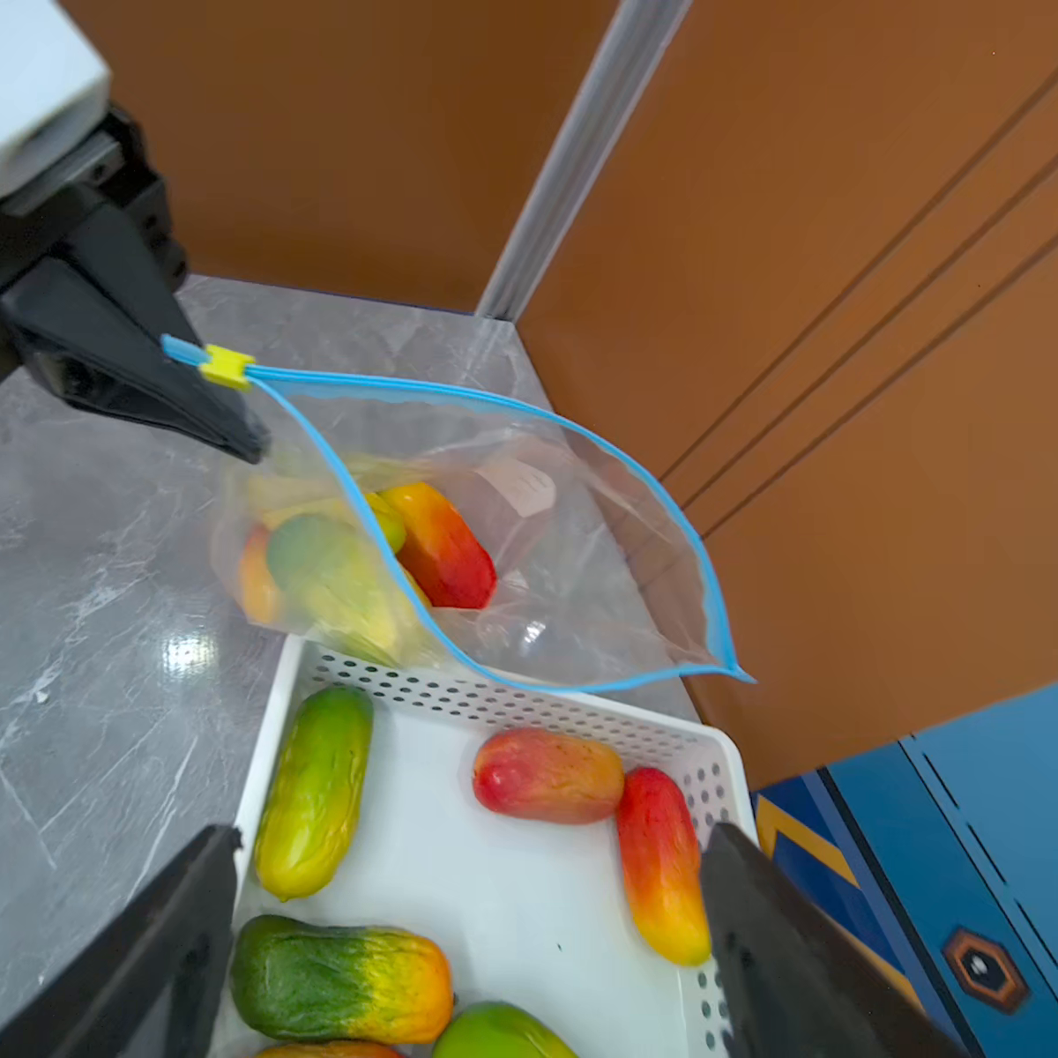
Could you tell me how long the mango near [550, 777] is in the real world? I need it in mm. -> Approximately 113 mm.
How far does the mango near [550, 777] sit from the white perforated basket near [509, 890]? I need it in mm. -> Estimated: 77 mm.
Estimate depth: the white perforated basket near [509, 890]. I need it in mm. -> The camera is 405 mm from the white perforated basket near [509, 890].
